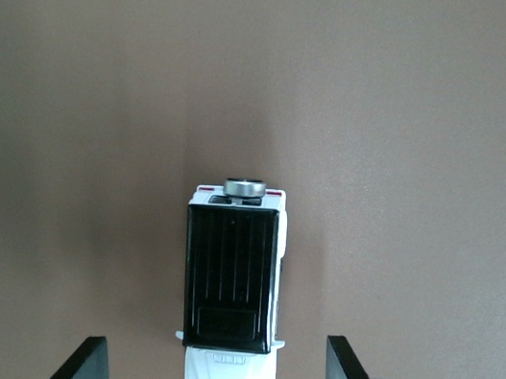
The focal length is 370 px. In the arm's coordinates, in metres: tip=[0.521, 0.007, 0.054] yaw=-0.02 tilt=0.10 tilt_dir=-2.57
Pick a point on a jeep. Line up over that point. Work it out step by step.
Jeep: pixel (233, 299)
Spot straight below the gripper: (221, 330)
Error right in the picture ≈ 0.006 m
Error up in the picture ≈ 0.015 m
Picture right, in the arm's axes = (cos(yaw), sin(yaw)) = (cos(-0.02), sin(-0.02)) = (1.000, -0.020)
Picture up, in the arm's axes = (-sin(yaw), cos(yaw)) = (0.020, 1.000)
Move = error right · picture right + error up · picture up = 0.006 · (1.000, -0.020) + 0.015 · (0.020, 1.000) = (0.006, 0.015) m
New position = tip + move = (0.521, 0.007) + (0.006, 0.015) = (0.527, 0.022) m
Distance to move = √(0.006² + 0.015²) = 0.016 m
Lined up to begin with (within 0.02 m)? 0.016 < 0.02, so yes
